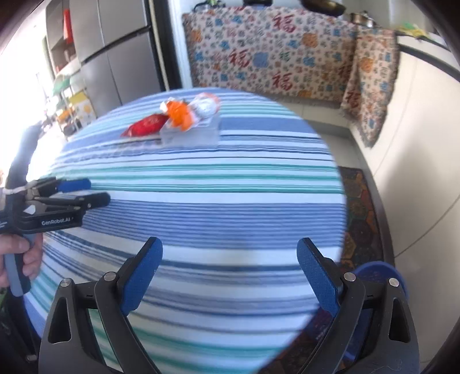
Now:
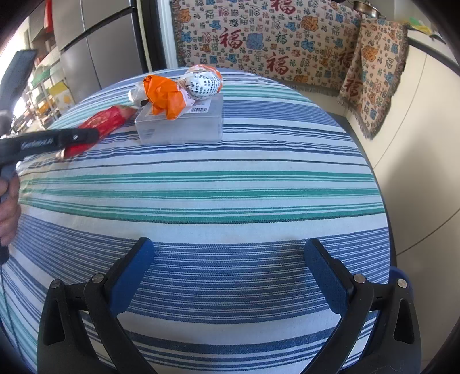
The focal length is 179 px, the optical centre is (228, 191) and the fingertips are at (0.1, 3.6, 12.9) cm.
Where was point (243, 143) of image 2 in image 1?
[233, 147]
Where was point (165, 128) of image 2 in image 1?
[180, 137]
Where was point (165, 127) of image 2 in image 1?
[180, 136]
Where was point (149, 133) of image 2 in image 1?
[169, 140]
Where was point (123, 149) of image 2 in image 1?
[150, 150]
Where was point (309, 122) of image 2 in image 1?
[287, 131]
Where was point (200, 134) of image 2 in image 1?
[204, 141]
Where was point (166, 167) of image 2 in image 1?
[180, 161]
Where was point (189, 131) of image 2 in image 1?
[196, 139]
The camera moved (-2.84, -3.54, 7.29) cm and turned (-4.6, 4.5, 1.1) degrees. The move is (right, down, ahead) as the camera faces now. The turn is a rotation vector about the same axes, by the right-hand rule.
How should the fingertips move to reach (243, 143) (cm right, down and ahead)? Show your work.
Same point in image 1: (233, 147)
Lens distortion: small
Corrected for the turn = (233, 147) rotated by (4.6, -4.5, -1.1) degrees = (218, 131)
Shift in x = 218 - 243 = -25 px
Pixels from centre = 218 - 228 = -10 px
Depth = (focal length × move right - pixels from centre × move ahead) / shift = (179 × (-2.84) - (-10) × 7.29) / (-25) = (-508.36 - (-72.9)) / (-25) = -435.46 / (-25) = 17.4 cm
Right of the camera = (x - centre x) × depth / focal length = (243 - 228) × 17.4 / 179 = 1.5 cm
Down from the camera = (y - centre y) × depth / focal length = (143 - 191) × 17.4 / 179 = -4.7 cm
From the fingertips = (right, down, depth) - fingertips = (1.5, -4.7, 17.4) - (0.1, 3.6, 12.9) = (1.4, -8.3, 4.5) cm
Would the fingertips close on that exact spot? no
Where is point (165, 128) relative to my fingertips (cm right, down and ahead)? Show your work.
Same point in image 1: (180, 137)
Lens distortion: small
Corrected for the turn = (180, 137) rotated by (4.6, -4.5, -1.1) degrees = (162, 120)
Shift in y = 120 - 128 = -8 px, too small to triangulate
Depth ≈ 15.2 cm
Right of the camera ≈ -5.9 cm
Down from the camera ≈ -5.9 cm
From the fingertips = (right, down, depth) - fingertips = (-5.9, -5.9, 15.2) - (0.1, 3.6, 12.9) = (-6.0, -9.5, 2.3) cm
Would the fingertips close on that exact spot? no
